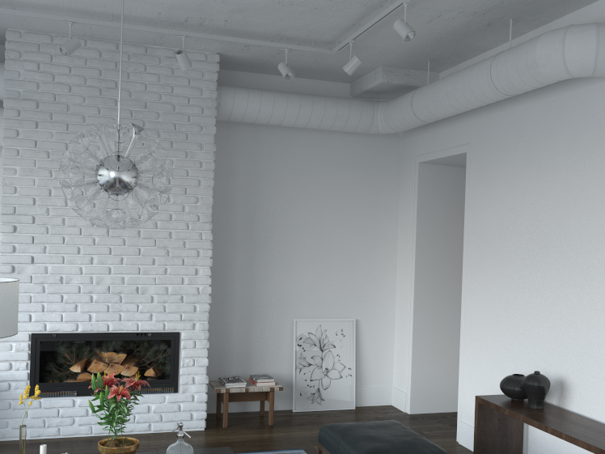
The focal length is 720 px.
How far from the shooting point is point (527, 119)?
5.16 meters

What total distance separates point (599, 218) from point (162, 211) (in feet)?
11.3

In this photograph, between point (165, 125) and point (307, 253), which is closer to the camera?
point (165, 125)

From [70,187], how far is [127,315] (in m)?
2.63

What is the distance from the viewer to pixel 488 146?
5673 millimetres

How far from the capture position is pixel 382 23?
5.15 metres

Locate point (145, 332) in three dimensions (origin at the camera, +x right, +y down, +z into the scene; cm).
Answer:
(-130, 88, 601)

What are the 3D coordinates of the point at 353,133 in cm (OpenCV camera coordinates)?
(51, -93, 716)

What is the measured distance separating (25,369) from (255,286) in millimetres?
2138

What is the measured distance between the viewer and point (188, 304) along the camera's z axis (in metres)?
6.12

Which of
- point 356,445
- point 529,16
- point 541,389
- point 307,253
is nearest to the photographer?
point 356,445

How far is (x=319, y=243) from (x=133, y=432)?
96.2 inches

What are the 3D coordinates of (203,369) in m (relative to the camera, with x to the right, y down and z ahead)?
(-0.84, 1.21, 6.13)

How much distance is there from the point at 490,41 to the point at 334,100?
1650 mm

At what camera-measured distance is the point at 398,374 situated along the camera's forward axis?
282 inches

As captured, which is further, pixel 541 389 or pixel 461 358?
pixel 461 358

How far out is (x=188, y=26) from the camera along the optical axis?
17.9 feet

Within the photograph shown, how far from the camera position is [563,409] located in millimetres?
4614

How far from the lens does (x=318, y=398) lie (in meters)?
6.94

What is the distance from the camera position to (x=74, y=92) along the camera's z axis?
19.2ft

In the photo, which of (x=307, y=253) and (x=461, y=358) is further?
(x=307, y=253)

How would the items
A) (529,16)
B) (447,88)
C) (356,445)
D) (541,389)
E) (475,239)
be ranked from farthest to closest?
(475,239), (447,88), (529,16), (541,389), (356,445)

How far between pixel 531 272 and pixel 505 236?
43cm
